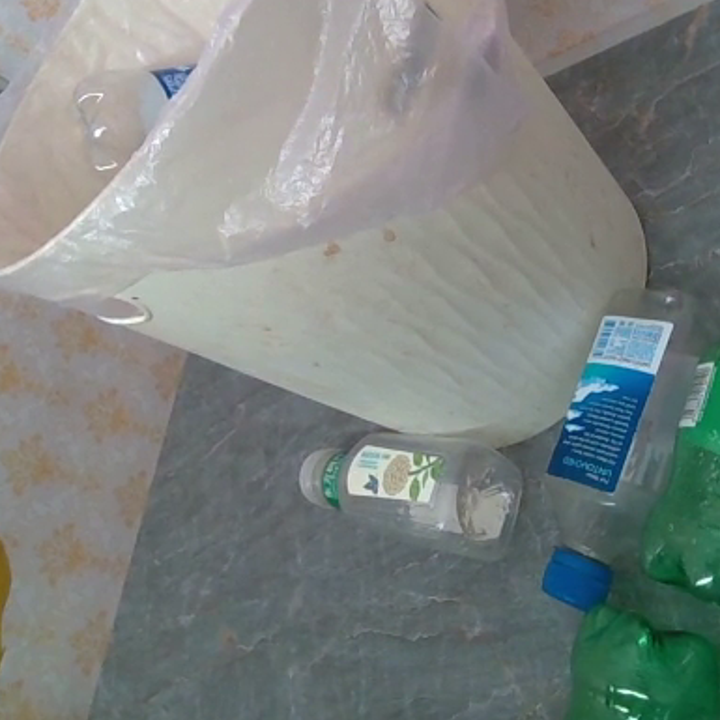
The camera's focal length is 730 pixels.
**Mirror this picture across its horizontal midline: is the green bottle at (644, 683) now left or right of centre?**
right

**Could a small leftward step, from the camera's view, help line the gripper up with the green bottle at (644, 683)?**
no

